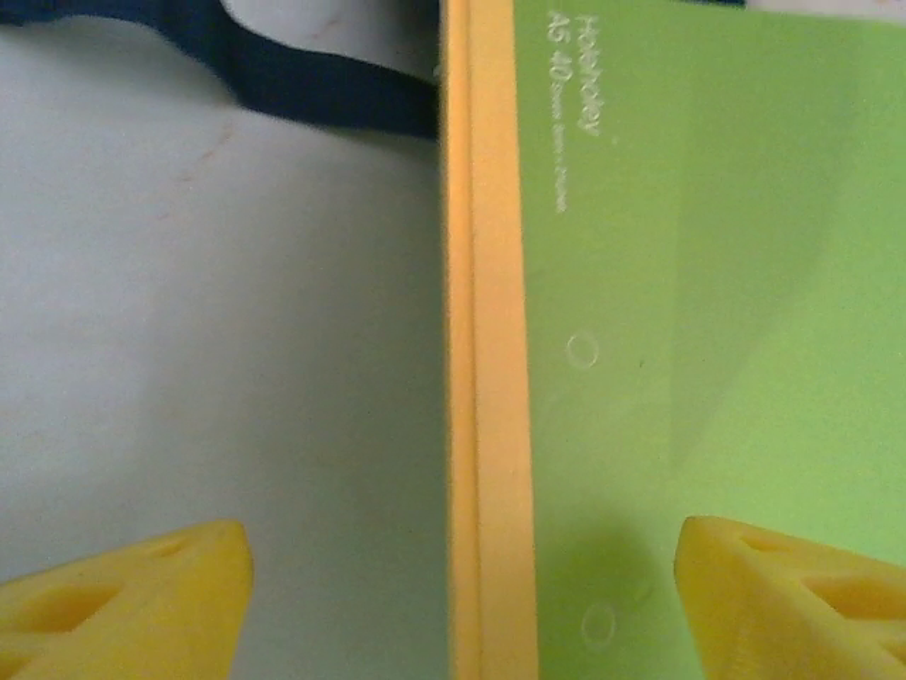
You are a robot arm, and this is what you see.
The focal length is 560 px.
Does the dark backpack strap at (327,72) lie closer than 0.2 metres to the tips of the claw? yep
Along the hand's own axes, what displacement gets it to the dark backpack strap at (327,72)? left: 0.043 metres / up: 0.069 metres / forward: 0.126 metres
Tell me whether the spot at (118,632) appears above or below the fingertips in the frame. below
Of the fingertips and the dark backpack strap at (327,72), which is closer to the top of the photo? the dark backpack strap at (327,72)
